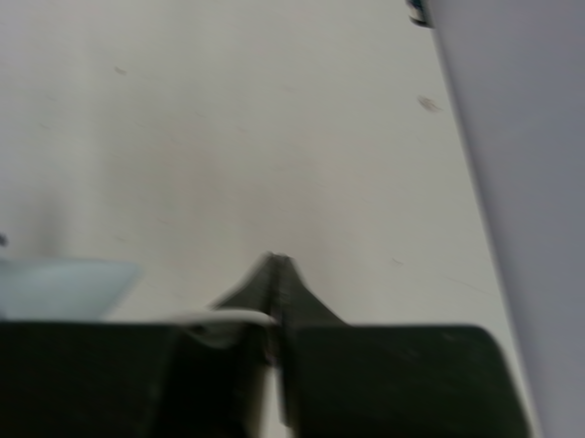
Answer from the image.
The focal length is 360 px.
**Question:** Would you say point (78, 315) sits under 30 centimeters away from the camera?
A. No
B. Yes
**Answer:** B

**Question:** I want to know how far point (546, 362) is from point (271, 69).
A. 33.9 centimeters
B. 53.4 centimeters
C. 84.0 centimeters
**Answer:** B

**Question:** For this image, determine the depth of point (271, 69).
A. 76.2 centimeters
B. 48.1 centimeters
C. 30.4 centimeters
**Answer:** B

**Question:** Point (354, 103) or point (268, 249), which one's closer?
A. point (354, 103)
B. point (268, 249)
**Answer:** B

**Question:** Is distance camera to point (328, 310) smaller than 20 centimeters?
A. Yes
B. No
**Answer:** A

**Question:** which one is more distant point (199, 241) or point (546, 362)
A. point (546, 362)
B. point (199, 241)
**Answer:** A

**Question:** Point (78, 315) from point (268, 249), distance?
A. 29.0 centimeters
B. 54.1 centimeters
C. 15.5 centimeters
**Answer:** A

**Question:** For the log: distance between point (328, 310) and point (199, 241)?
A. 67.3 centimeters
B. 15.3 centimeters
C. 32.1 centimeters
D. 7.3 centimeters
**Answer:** C

